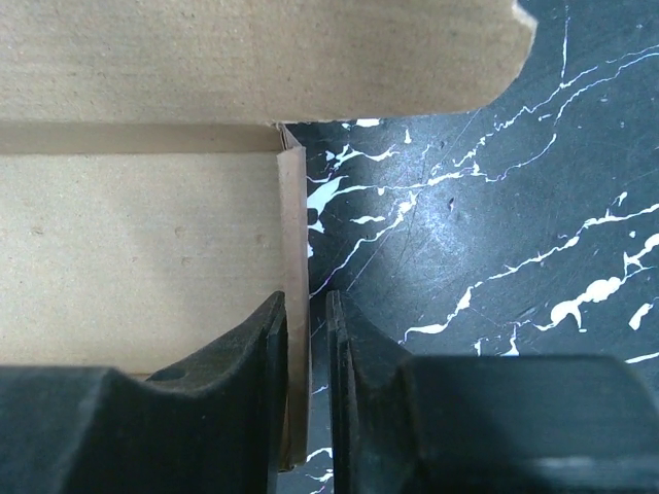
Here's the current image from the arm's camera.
<question>Who's closer to the camera, the surface at (476, 48) or the box at (133, 238)?</question>
<answer>I'd say the surface at (476, 48).</answer>
<question>Distance of the surface at (532, 132) from the lens? Answer in inches.</question>
<answer>About 5.5 in.</answer>
<question>Camera distance of the surface at (35, 159)? Answer in inches.</question>
<answer>About 5.6 in.</answer>
